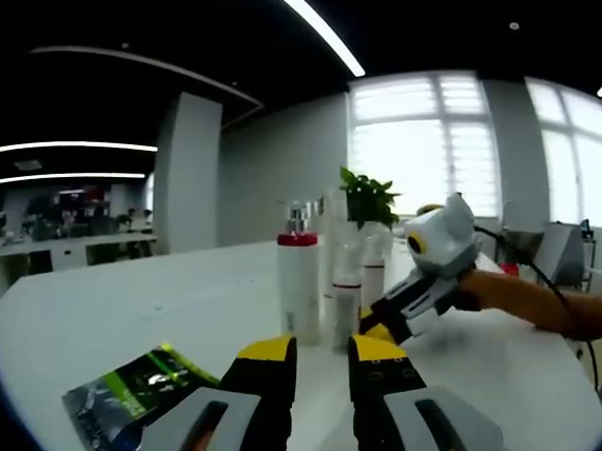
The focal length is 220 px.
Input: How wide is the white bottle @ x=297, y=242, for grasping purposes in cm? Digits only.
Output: 4.2
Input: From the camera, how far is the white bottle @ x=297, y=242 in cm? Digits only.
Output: 23.1
